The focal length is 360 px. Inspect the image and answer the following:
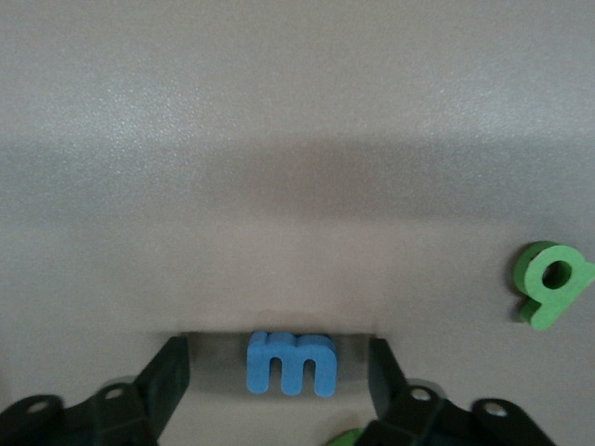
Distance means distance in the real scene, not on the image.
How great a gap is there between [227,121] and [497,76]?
9.9cm

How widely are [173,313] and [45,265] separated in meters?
0.055

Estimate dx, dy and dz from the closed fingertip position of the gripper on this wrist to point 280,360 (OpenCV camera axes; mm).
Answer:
(2, -6, -12)

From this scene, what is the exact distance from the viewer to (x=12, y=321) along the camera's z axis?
15.0 centimetres

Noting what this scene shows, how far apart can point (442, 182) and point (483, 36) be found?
0.052m

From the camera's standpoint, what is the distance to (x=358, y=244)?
142 millimetres

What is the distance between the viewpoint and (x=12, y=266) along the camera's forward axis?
0.145m

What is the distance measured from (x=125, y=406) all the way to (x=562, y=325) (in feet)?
0.542

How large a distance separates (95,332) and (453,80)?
173 mm

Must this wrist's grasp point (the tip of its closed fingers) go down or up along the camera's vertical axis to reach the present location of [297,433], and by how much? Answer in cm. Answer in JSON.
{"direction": "down", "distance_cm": 3.0}

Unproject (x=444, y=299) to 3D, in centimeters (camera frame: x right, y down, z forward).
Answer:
(5.9, 3.0, 14.6)

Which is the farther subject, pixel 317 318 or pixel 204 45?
pixel 317 318

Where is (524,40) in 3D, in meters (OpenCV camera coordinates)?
(0.079, -0.066, 0.126)

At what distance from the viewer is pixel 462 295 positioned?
145 mm

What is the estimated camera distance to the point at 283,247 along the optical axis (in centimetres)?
14.2

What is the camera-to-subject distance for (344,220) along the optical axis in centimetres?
14.0

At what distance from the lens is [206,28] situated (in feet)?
0.415

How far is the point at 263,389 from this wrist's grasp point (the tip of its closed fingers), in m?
0.021

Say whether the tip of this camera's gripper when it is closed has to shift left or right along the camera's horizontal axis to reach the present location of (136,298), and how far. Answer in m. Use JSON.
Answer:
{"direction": "left", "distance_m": 0.057}

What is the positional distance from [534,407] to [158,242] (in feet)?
0.571

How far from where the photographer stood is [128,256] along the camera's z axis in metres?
0.144

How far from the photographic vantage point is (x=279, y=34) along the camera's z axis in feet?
0.415

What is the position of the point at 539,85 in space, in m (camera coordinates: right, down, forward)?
(0.086, -0.051, 0.129)
